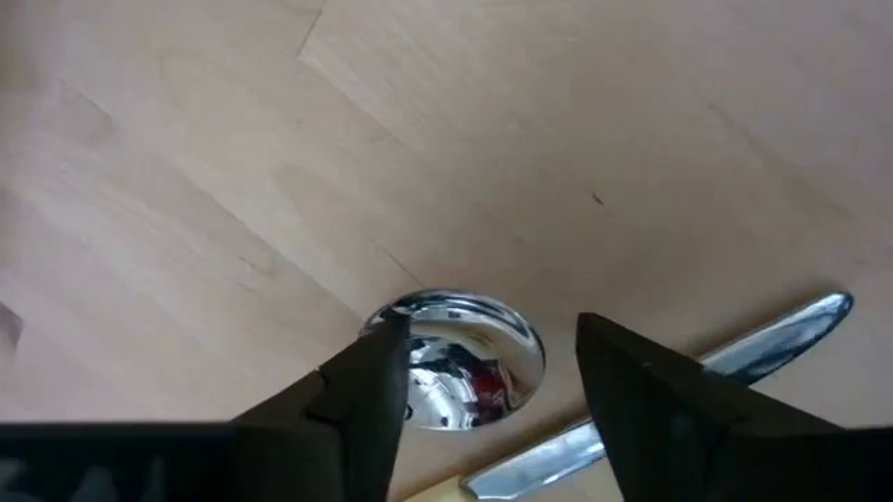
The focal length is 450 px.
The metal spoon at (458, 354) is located 1.2 cm from the end effector's fingertips.
